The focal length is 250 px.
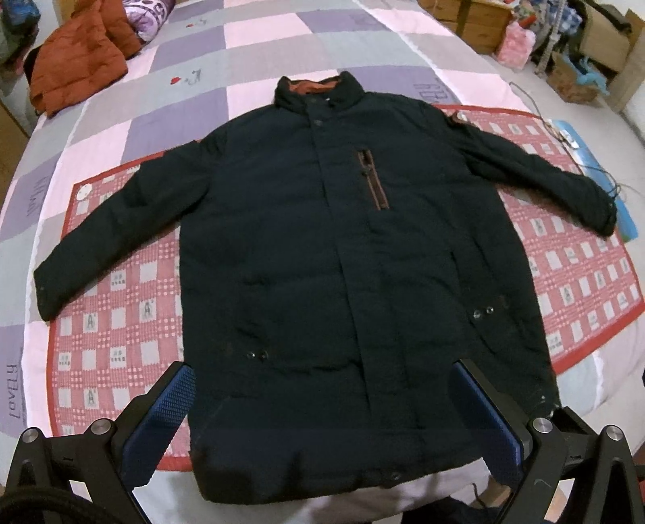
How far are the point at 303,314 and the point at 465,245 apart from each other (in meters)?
0.271

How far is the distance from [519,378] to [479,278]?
17.2cm

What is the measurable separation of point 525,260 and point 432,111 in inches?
15.62

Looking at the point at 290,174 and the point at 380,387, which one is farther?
the point at 290,174

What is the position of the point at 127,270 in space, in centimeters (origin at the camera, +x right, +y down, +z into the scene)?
(-36.1, 0.8, 38.8)

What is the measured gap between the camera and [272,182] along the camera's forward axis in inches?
16.56

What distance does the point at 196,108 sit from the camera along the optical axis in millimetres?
584

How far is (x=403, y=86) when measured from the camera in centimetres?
53.7

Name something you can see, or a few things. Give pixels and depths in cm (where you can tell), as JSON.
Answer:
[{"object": "red checked mat", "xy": [584, 274]}, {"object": "dark jacket", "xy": [322, 241], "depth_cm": 37.3}, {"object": "orange garment", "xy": [76, 68]}, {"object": "bed", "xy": [258, 36]}, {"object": "thin cable", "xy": [540, 117]}]

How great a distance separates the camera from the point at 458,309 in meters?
0.319

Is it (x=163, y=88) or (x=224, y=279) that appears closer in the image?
(x=224, y=279)

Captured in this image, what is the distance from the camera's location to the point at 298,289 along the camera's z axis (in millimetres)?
350

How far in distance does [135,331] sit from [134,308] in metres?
0.041

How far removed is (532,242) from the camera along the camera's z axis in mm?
342

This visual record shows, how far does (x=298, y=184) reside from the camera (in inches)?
16.36

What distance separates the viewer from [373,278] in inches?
13.60

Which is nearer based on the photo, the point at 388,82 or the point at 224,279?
the point at 224,279

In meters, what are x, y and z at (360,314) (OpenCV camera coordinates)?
(0.059, 0.063, 0.329)
